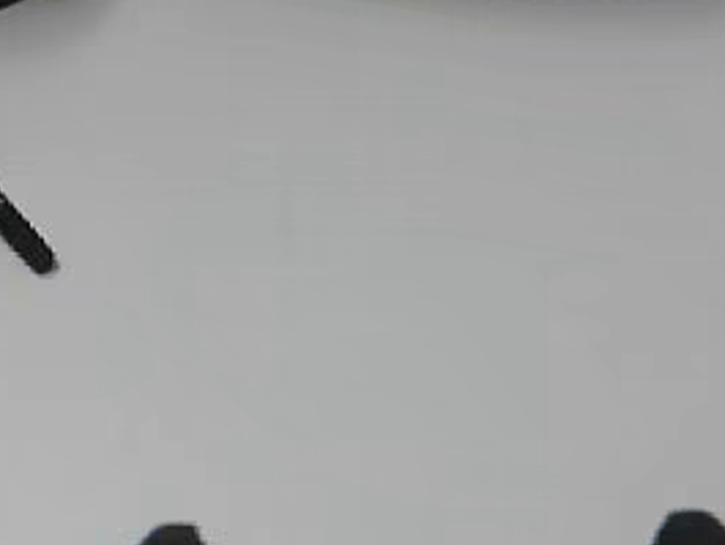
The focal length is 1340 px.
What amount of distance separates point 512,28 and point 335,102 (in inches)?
3.02

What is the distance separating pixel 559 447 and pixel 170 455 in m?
0.11

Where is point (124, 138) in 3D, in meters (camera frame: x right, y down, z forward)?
(-0.079, -0.044, 0.457)

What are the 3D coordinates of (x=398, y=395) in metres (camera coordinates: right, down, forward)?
(0.010, 0.036, 0.392)

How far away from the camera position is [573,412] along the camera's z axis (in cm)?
38.8

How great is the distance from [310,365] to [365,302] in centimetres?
2.9

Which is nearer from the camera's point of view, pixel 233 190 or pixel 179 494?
pixel 179 494

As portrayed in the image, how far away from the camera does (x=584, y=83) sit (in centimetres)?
47.8

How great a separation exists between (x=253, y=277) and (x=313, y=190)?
0.04 m

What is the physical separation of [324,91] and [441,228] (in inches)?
2.89

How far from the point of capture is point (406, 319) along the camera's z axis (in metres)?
0.41

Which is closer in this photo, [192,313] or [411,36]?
[192,313]

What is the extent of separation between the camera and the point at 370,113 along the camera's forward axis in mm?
466

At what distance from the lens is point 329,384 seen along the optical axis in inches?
15.49

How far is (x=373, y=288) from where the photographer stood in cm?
41.7

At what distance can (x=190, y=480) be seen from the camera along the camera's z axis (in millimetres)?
373

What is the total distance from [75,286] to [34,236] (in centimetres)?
2.0

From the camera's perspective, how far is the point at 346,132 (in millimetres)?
460

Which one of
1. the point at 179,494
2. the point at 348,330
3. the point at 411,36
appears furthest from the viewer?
the point at 411,36

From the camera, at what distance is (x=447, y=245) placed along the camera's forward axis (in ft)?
1.41

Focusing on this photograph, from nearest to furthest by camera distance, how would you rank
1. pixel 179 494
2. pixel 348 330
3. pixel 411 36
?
pixel 179 494 < pixel 348 330 < pixel 411 36

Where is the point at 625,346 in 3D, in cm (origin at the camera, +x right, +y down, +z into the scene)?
(8.0, 2.2, 40.4)
